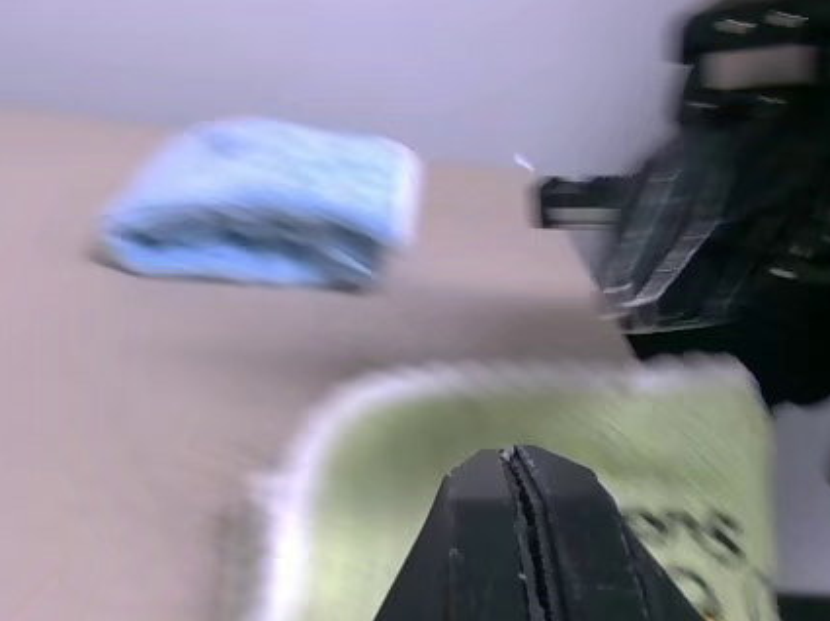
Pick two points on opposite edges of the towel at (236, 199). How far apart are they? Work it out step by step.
True span: about 14.8 cm
Edge pixels: (126, 191), (414, 214)
Apparent span = sqrt((414 - 126)^2 + (214 - 191)^2) = 289 px
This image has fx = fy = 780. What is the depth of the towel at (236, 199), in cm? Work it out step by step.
Distance from the camera = focal length * true span / apparent span = 780 * 14.8 / 289 = 39.9 cm
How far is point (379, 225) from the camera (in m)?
0.394
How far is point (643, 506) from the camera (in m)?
0.199
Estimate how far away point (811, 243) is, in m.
0.163
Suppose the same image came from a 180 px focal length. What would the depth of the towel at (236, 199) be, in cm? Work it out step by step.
Distance from the camera = focal length * true span / apparent span = 180 * 14.8 / 289 = 9.2 cm
